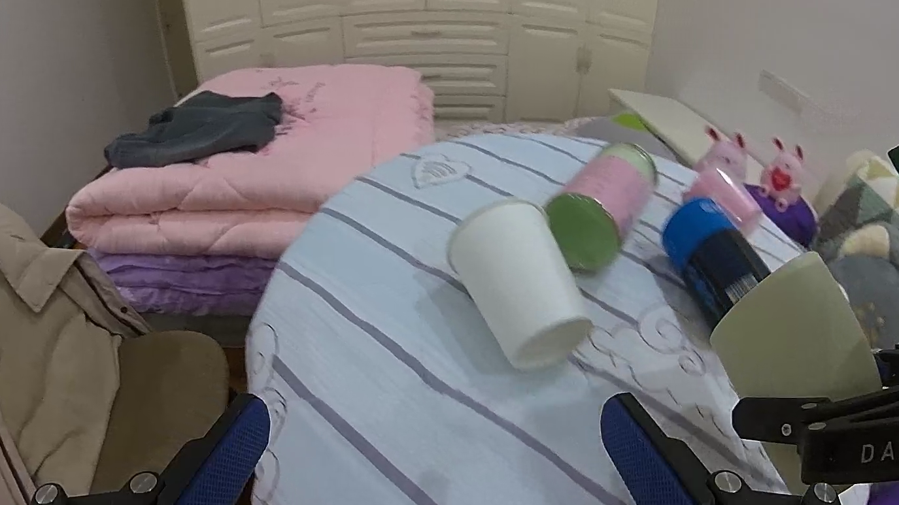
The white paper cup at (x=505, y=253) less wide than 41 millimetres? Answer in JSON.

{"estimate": false}

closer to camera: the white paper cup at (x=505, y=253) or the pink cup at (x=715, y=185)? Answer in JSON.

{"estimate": "white paper cup"}

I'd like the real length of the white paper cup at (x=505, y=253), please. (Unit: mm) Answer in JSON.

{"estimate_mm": 102}

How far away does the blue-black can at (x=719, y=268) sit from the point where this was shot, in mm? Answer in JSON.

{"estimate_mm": 230}

